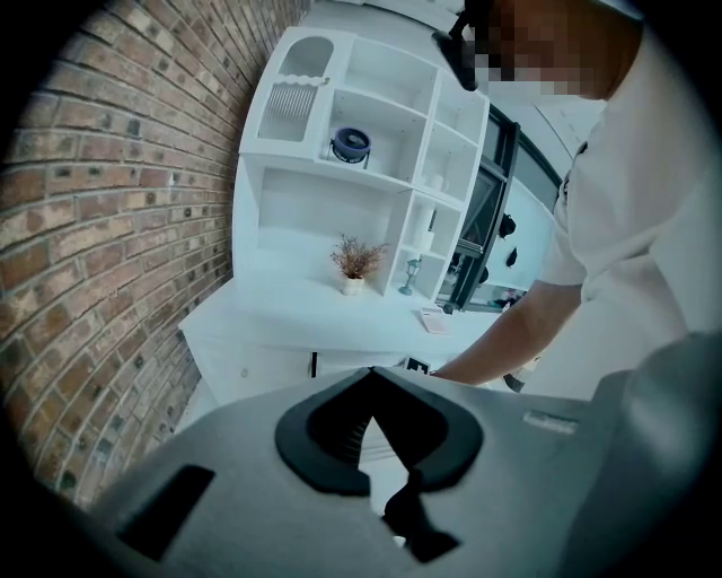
<question>What's the front-to-back distance from pixel column 329, row 250 to pixel column 499, row 191, relative to the camera? I need it in mm. Return JSON.</question>
<answer>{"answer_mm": 353}</answer>
<question>What's the front-to-back distance from pixel column 207, row 253 to pixel column 480, row 303, relative to the camera? I need it in mm. Return JSON.</question>
<answer>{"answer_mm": 1481}</answer>
<question>What's the front-to-back distance from pixel column 251, row 384 to pixel column 328, row 279, relative to the camera? I need it in mm. Return JSON.</question>
<answer>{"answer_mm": 395}</answer>
<question>From where this photo was taken, how far away is pixel column 503, row 235? I need it in mm. Return JSON.</question>
<answer>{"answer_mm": 1526}</answer>
<question>need distance pixel column 328, row 279 to pixel column 480, row 303
I need it in mm. Return JSON.</question>
<answer>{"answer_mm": 2145}</answer>
